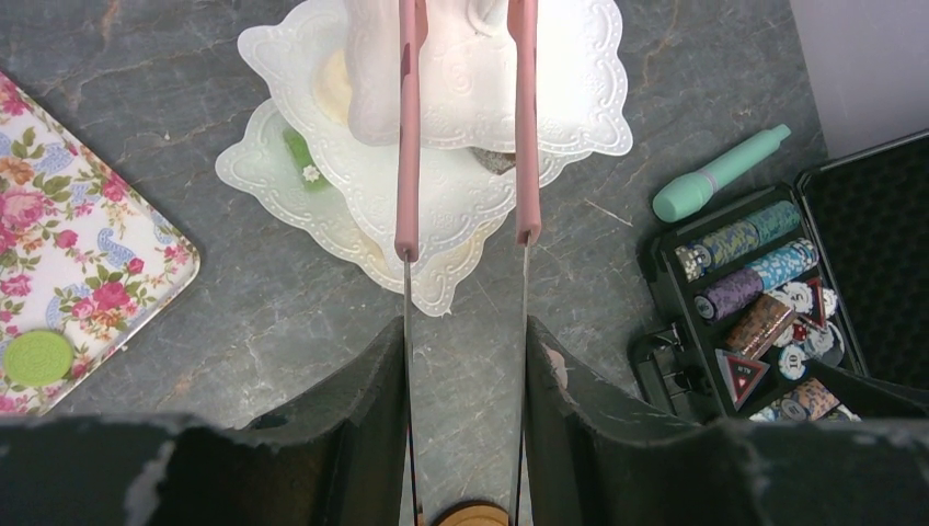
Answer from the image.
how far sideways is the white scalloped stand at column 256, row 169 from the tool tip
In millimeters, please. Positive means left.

+190

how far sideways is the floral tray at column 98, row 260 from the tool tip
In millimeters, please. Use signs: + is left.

+310

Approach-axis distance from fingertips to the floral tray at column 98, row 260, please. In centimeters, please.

17.4

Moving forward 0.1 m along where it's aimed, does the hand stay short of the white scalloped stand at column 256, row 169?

Yes

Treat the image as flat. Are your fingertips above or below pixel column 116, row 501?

Above

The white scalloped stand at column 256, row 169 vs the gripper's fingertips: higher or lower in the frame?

Higher

